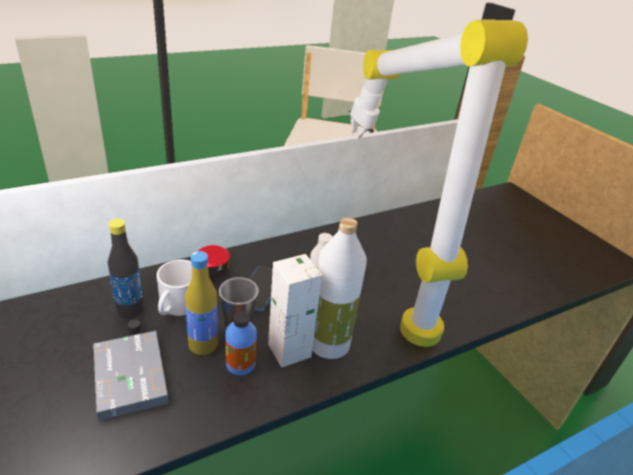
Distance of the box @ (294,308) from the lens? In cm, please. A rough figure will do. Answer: Close to 91 centimeters.
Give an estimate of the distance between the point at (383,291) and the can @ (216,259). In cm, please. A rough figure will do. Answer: Just about 41 centimeters.
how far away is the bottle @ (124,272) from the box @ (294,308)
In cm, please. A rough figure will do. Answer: roughly 36 centimeters
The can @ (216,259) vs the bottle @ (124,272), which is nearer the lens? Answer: The bottle is closer.
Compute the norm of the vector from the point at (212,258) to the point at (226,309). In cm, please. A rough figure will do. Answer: Around 23 centimeters.
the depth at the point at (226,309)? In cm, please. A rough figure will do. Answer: 100 centimeters.
